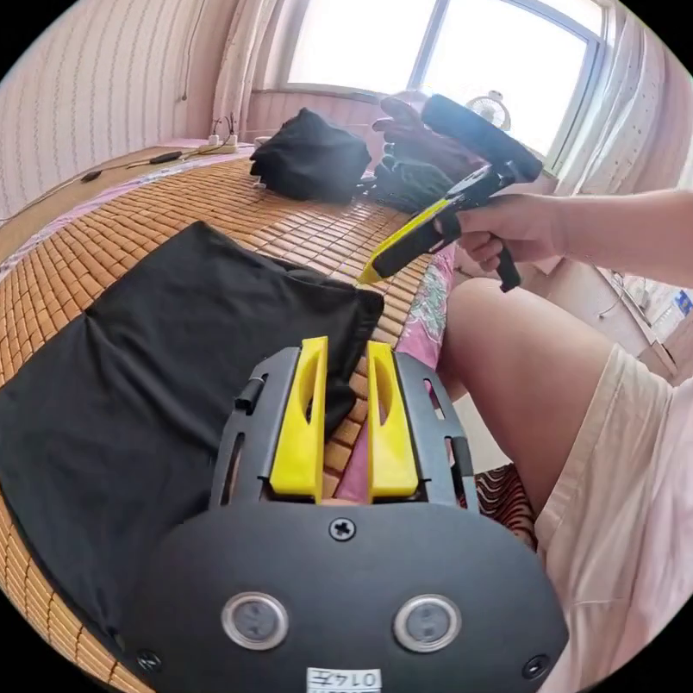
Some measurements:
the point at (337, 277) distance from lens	38 centimetres
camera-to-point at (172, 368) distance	22 centimetres
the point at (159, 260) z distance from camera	31 centimetres
